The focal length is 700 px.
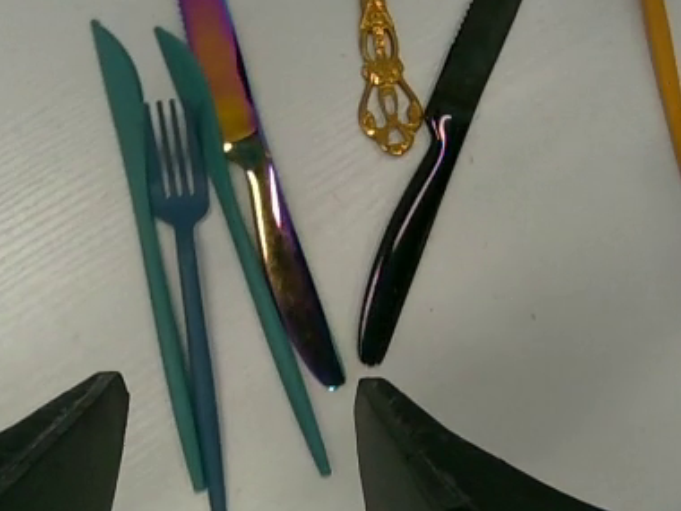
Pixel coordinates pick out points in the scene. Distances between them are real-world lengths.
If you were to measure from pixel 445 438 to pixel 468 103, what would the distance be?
0.208 meters

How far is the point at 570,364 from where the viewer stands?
11.70 inches

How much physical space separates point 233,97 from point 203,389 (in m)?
0.115

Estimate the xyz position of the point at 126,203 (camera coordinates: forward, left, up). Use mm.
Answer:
(269, 84, 20)

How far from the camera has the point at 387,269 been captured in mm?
282

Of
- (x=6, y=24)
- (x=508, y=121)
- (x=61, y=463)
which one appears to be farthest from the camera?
(x=508, y=121)

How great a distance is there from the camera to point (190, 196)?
272 mm

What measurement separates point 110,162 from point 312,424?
0.130 meters

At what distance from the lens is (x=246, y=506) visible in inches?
10.73

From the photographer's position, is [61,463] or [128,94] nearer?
[61,463]

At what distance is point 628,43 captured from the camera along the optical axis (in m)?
0.305

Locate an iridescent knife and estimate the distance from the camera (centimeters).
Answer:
[235,122], 27.5 centimeters

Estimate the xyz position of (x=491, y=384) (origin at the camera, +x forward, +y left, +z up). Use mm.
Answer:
(291, -61, -53)

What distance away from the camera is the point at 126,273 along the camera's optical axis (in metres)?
0.268

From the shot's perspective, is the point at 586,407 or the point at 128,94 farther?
the point at 586,407

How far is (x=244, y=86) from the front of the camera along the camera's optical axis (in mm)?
276

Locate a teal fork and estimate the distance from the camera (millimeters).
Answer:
(189, 280), 267 millimeters

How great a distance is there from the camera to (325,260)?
0.281 meters

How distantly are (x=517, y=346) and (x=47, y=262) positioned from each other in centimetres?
19.1
